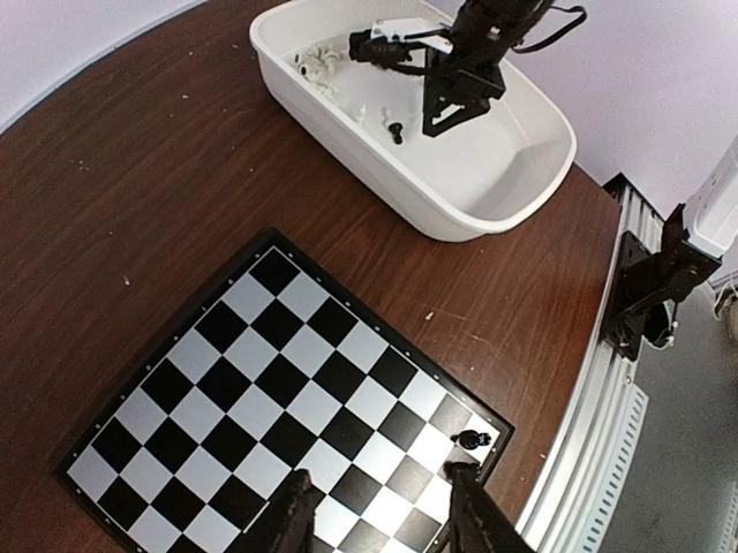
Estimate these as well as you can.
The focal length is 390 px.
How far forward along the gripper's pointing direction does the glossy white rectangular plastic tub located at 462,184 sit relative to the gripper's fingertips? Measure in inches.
14.7

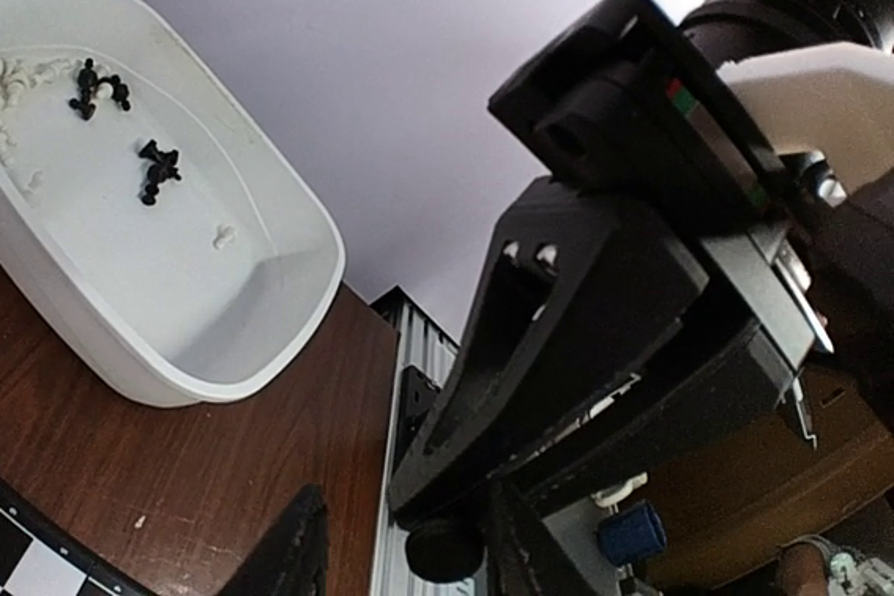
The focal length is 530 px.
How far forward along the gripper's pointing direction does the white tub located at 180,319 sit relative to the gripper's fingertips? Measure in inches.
9.7

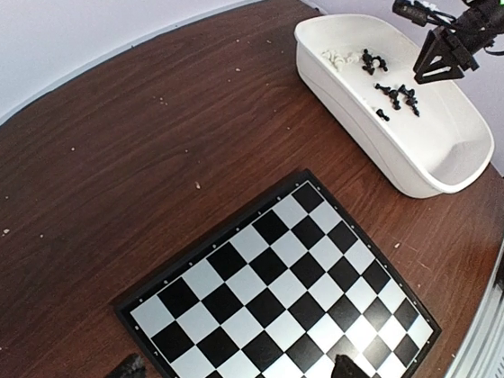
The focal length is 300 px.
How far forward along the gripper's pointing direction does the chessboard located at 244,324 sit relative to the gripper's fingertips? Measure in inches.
6.2

